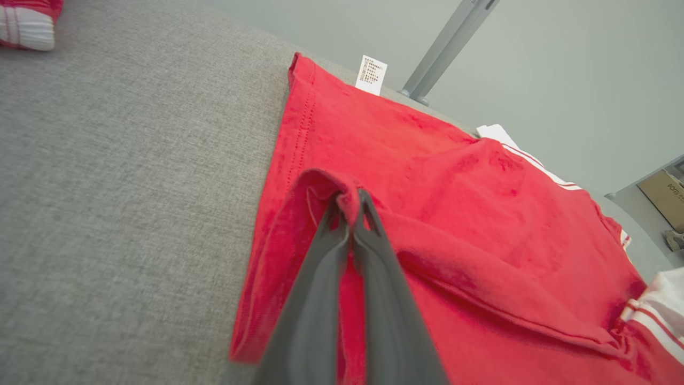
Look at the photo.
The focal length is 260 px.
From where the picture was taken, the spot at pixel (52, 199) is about 9.3 cm away.
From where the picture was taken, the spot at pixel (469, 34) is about 55.2 cm away.
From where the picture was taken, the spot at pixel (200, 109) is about 14.9 cm away.
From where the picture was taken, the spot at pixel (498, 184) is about 23.1 cm away.
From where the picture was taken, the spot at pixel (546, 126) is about 71.6 cm away.
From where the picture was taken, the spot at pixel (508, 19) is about 52.8 cm away.
